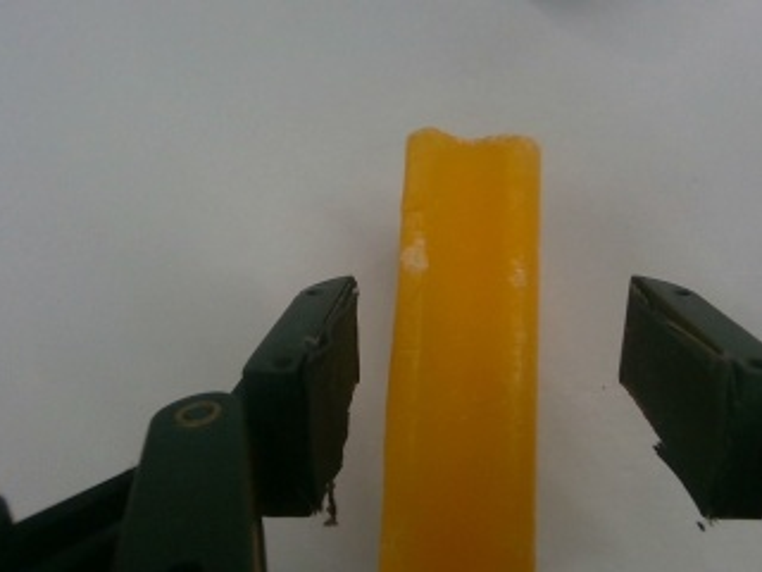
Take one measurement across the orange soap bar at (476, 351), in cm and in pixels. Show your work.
Physical size ≈ 2.7 cm
Endpoints: (394, 350), (536, 352)
Size in pixels = √((536 − 394)² + (352 − 350)²) = 142 px
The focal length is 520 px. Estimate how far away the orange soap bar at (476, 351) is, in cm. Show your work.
Distance = focal length × physical size / size in pixels = 520 × 2.7 / 142 = 9.9 cm
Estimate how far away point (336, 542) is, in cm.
15.4
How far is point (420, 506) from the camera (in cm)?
9.4
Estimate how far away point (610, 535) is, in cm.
15.1
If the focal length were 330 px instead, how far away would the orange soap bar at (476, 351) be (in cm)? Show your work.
Distance = focal length × physical size / size in pixels = 330 × 2.7 / 142 = 6.3 cm
